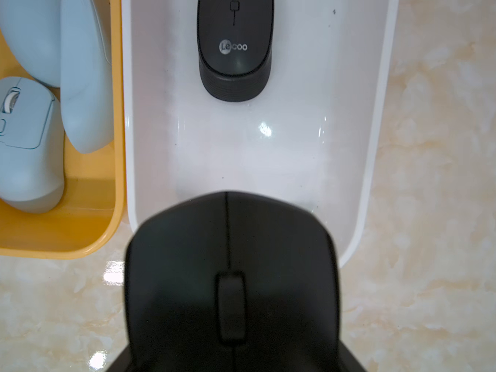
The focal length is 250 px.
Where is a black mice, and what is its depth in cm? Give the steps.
Pixel: (234, 11)
Endpoints: (197, 44), (271, 44)
Apparent span = 271 - 197 = 74 px
Actual span ≈ 5.5 cm
Distance = focal length × actual span / apparent span = 250 × 5.5 / 74 = 18.6 cm
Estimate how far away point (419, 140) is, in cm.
21.9
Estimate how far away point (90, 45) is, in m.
0.160
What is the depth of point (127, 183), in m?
0.169
